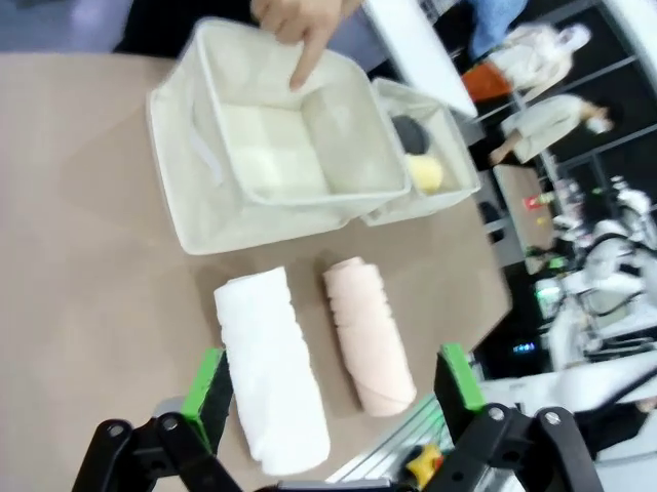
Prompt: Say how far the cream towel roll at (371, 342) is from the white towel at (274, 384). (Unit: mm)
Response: 163 millimeters

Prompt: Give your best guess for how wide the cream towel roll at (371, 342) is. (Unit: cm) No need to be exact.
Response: 8 centimeters

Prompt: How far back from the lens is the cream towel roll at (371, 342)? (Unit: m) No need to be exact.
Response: 0.46 meters

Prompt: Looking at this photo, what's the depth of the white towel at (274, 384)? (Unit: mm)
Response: 335 millimeters

